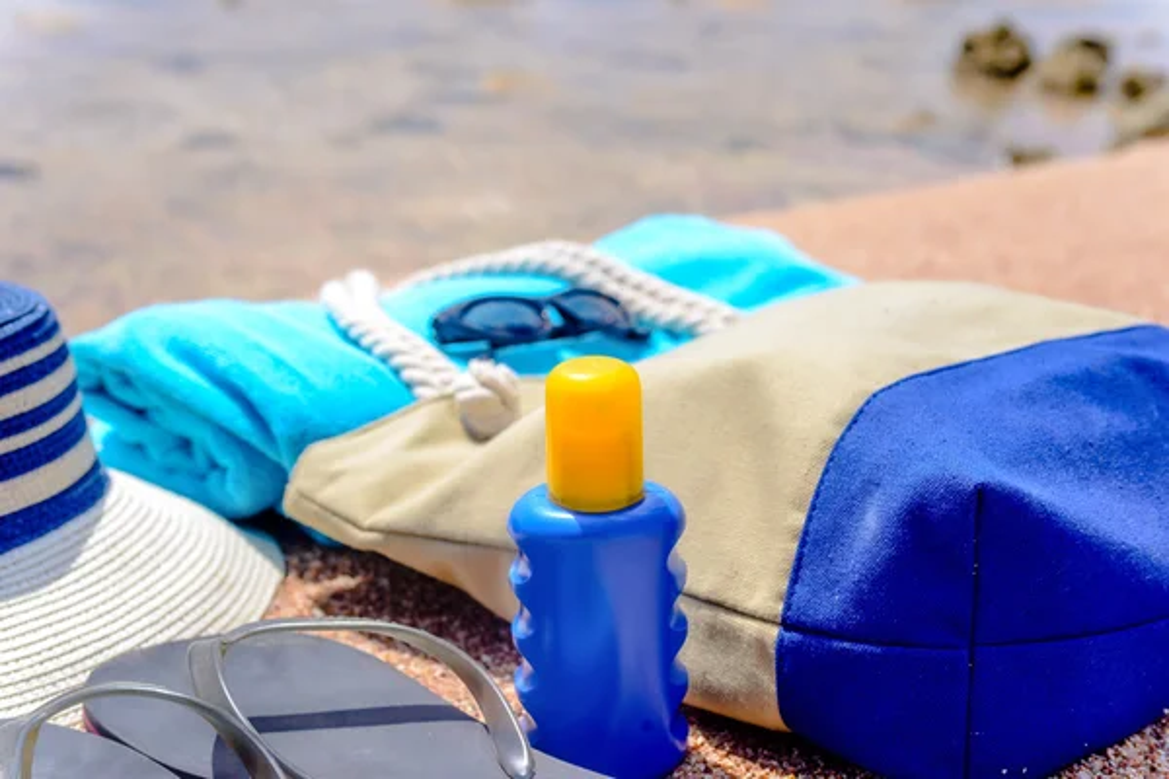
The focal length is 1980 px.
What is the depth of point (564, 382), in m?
0.86
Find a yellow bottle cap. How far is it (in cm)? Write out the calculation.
Pixel: (593, 435)
Edge pixels: (591, 357), (595, 513)
Size in pixels = sqrt((595 - 591)^2 + (513 - 357)^2) = 156 px
Physical size ≈ 6.8 cm
Distance = focal length * physical size / size in pixels = 1980 * 6.8 / 156 = 86.3 cm
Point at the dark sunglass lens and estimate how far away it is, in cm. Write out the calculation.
Pixel: (505, 320)
Edge pixels: (462, 316), (546, 326)
Size in pixels = sqrt((546 - 462)^2 + (326 - 316)^2) = 85 px
Physical size ≈ 5.0 cm
Distance = focal length * physical size / size in pixels = 1980 * 5.0 / 85 = 116.5 cm
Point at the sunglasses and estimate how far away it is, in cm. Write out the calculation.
Pixel: (534, 320)
Edge pixels: (431, 324), (632, 316)
Size in pixels = sqrt((632 - 431)^2 + (324 - 316)^2) = 201 px
Physical size ≈ 12.0 cm
Distance = focal length * physical size / size in pixels = 1980 * 12.0 / 201 = 118.2 cm
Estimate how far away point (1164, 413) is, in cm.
100.8
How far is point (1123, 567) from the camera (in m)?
0.91
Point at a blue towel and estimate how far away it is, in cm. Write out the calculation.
Pixel: (324, 386)
Edge pixels: (96, 427), (844, 275)
Size in pixels = sqrt((844 - 96)^2 + (427 - 275)^2) = 763 px
Physical size ≈ 44.7 cm
Distance = focal length * physical size / size in pixels = 1980 * 44.7 / 763 = 116.0 cm
